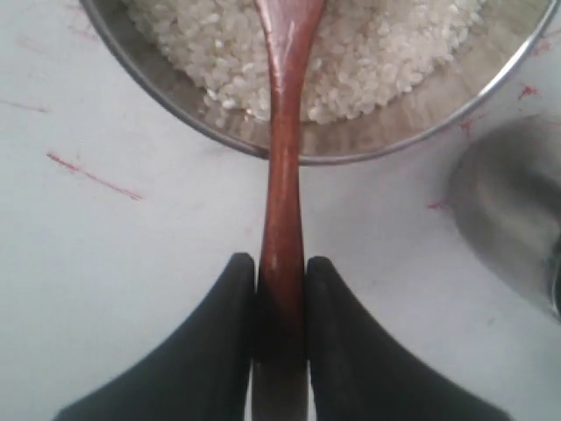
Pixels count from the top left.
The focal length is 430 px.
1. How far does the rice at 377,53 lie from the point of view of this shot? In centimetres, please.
14.6 centimetres
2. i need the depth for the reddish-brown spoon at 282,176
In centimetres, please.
11.1 centimetres
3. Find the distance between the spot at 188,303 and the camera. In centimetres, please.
22.0 centimetres
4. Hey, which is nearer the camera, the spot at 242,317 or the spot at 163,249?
The spot at 242,317
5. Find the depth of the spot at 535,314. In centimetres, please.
26.0 centimetres
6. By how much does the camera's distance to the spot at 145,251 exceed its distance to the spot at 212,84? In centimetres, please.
7.1 centimetres
